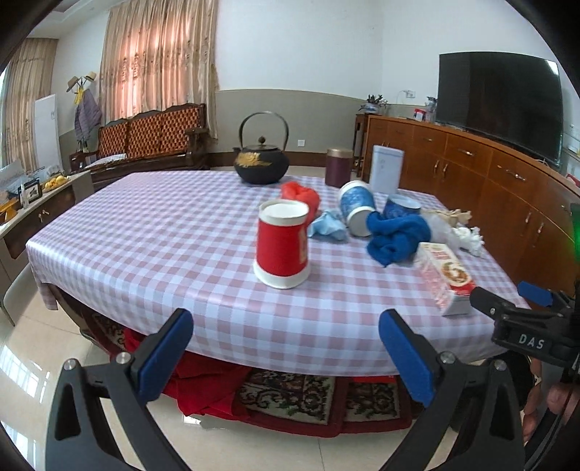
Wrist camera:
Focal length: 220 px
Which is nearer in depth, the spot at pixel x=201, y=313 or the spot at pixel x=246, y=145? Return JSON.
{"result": "spot at pixel x=201, y=313"}
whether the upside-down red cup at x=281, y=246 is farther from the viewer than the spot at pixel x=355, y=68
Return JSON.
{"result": false}
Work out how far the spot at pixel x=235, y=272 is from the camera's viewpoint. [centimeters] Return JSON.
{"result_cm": 26.4}
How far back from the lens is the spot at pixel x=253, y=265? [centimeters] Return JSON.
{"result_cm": 27.7}
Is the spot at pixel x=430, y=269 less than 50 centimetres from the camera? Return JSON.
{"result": true}
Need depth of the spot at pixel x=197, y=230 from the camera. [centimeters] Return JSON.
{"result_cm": 34.8}
